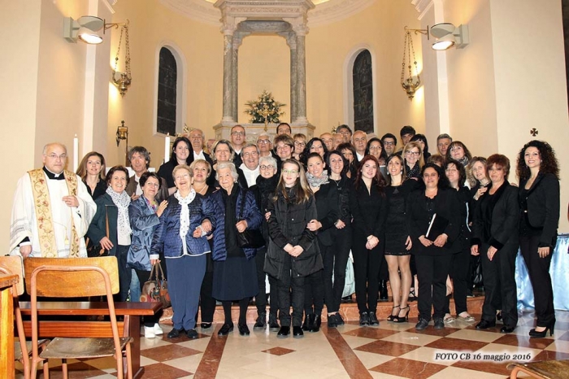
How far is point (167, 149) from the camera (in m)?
5.746
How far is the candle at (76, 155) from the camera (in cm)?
441.8
